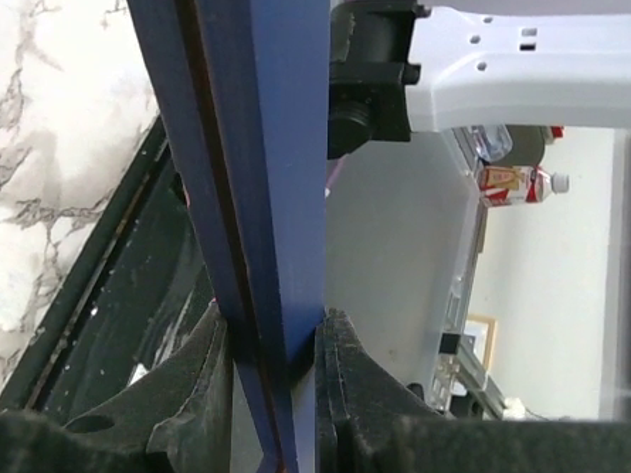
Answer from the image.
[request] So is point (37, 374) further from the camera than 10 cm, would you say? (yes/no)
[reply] Yes.
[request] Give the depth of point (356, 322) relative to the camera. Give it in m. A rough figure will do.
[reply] 0.57
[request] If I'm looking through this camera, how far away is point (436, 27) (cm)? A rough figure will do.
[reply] 33
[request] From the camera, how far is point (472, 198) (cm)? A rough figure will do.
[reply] 90
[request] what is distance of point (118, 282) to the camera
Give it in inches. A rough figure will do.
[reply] 13
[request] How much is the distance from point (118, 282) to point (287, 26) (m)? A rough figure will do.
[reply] 0.30
